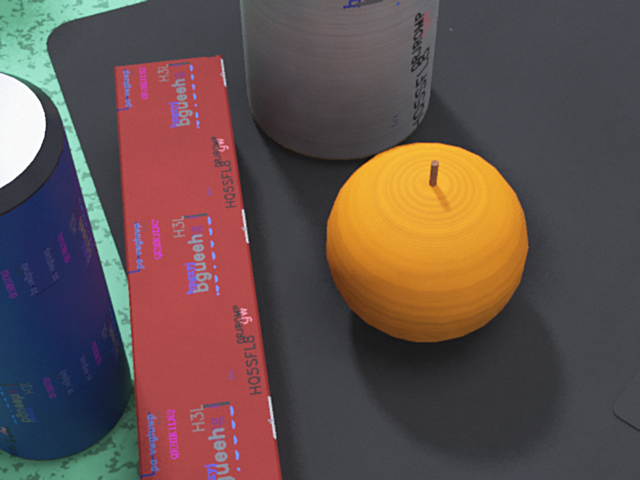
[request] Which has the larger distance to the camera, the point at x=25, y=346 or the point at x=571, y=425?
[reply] the point at x=571, y=425
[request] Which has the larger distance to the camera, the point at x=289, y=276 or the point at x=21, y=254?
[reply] the point at x=289, y=276
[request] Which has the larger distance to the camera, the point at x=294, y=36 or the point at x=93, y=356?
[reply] the point at x=294, y=36
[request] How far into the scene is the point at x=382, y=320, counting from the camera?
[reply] 38 cm
